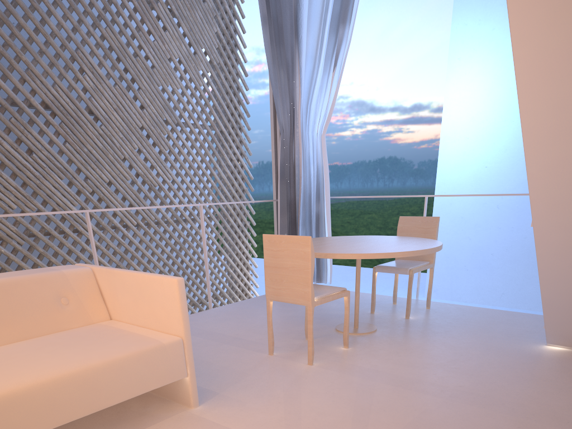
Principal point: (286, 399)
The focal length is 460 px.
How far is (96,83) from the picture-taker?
3219 mm

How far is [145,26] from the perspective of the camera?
457cm

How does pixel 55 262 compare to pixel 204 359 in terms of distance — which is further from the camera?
pixel 55 262

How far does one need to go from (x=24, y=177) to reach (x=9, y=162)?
0.11 m

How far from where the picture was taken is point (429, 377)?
1407 mm

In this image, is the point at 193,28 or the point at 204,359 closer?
the point at 204,359

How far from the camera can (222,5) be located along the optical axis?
13.4ft

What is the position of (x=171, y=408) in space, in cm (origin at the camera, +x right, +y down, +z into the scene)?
(-31, 2, 126)

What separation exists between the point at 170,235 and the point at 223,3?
2074 mm

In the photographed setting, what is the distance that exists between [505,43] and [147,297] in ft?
26.6

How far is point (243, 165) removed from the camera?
466 centimetres

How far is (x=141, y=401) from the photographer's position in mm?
1306

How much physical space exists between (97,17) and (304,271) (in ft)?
10.5

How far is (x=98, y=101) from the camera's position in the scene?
128 inches

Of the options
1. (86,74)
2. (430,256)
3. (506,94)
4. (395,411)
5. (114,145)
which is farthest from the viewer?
(506,94)

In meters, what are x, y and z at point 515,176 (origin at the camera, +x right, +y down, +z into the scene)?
(3.54, -3.44, 7.10)

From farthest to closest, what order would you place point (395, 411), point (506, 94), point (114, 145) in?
point (506, 94) > point (114, 145) > point (395, 411)

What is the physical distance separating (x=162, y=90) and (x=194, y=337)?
3.01 meters

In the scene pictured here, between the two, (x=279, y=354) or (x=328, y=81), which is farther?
(x=328, y=81)

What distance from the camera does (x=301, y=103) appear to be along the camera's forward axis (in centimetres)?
230

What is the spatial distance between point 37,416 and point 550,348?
5.27ft

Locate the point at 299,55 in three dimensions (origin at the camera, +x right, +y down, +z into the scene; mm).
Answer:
(66, -1657, 2216)

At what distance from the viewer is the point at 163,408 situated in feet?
4.13
